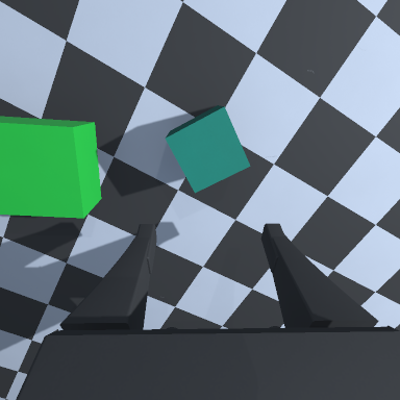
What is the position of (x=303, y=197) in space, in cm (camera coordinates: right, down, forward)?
(7.9, -0.2, 18.8)

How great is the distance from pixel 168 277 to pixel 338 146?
0.167m

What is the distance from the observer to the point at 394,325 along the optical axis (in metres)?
0.243

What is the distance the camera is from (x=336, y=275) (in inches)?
8.57

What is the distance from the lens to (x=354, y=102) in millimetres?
164

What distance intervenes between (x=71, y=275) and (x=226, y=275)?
0.132 meters

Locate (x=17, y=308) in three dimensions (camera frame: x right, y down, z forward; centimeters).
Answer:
(-16.4, 9.8, 21.9)

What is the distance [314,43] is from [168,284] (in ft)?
0.676

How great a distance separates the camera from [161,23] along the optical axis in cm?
14.3

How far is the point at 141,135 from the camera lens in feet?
0.546

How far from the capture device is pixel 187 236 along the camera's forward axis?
0.648 feet

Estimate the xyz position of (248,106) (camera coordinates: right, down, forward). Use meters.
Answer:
(0.032, -0.061, 0.162)

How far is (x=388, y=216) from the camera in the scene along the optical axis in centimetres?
19.7

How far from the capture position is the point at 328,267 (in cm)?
21.4

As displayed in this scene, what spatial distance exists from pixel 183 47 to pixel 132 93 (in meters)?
0.042

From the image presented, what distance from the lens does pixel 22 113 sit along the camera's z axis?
15.8 cm

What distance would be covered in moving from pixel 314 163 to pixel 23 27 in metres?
0.202

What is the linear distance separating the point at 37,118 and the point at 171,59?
0.311ft
